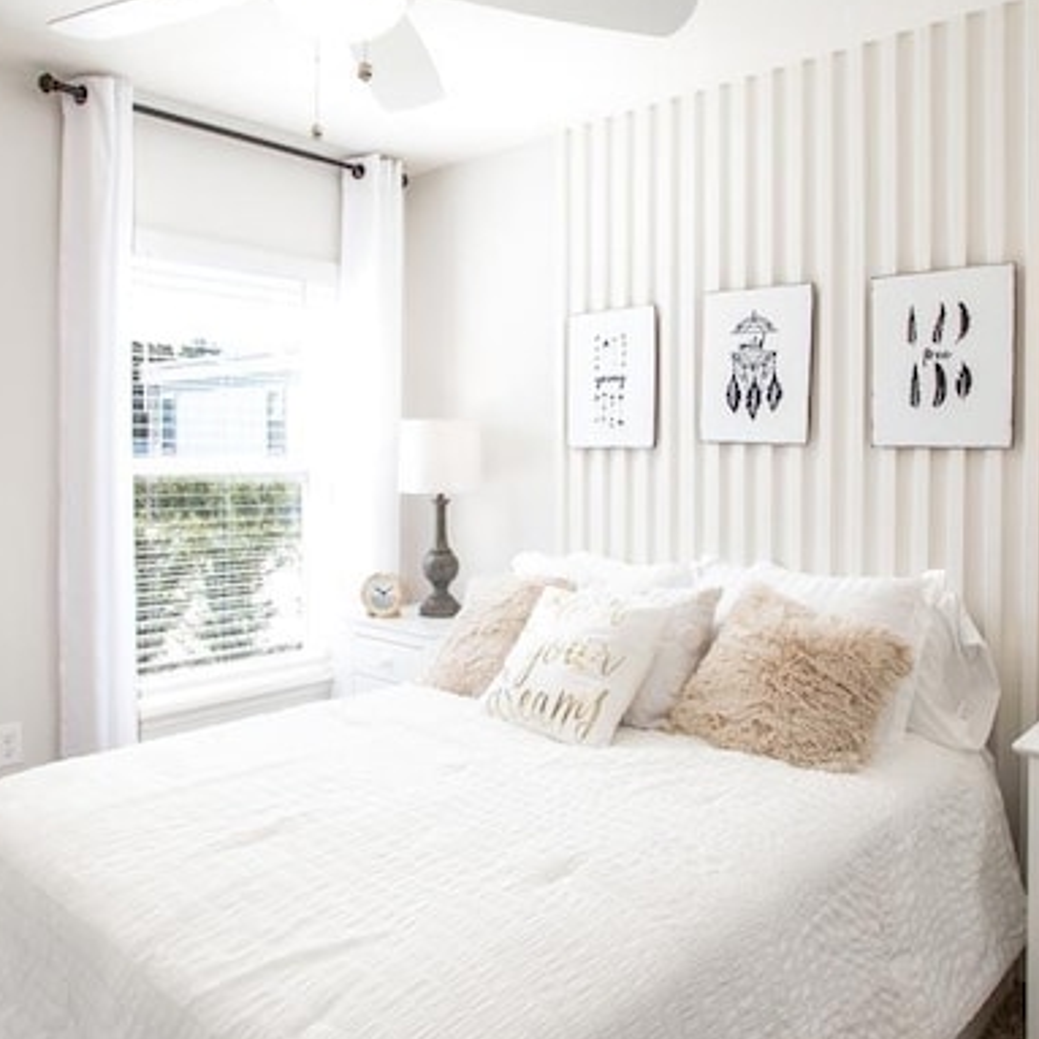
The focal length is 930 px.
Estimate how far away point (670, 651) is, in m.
2.36
